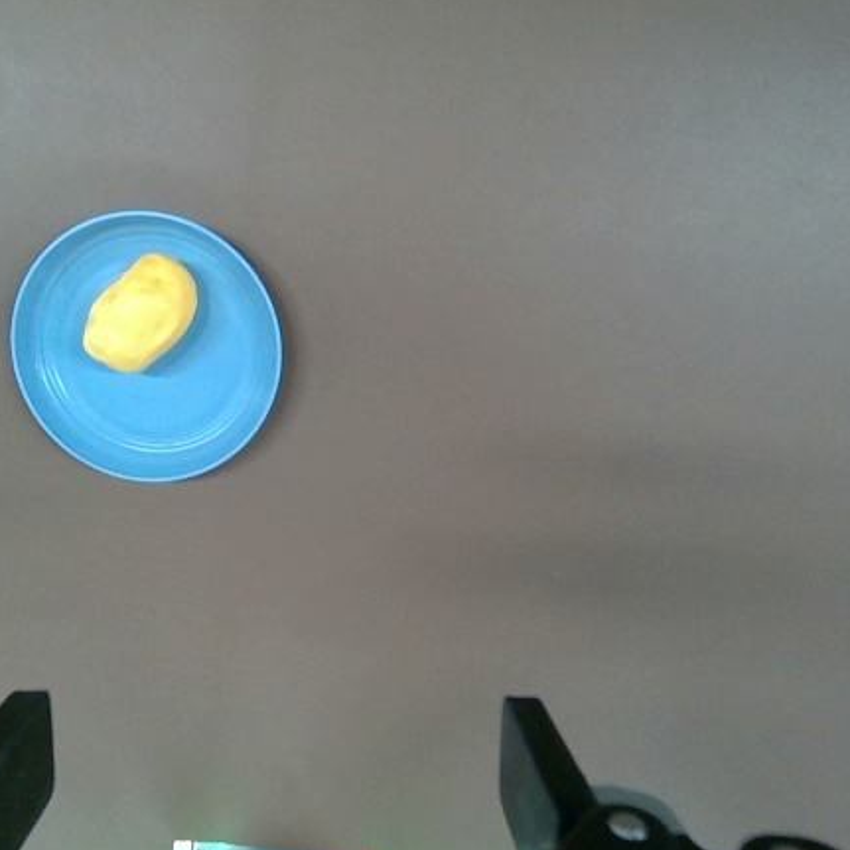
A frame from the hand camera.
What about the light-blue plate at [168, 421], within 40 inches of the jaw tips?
yes
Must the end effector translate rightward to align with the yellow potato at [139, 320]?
no
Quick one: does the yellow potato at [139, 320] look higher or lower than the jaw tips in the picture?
higher
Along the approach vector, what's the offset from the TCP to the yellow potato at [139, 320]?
14.9 inches
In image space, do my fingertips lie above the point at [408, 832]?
yes
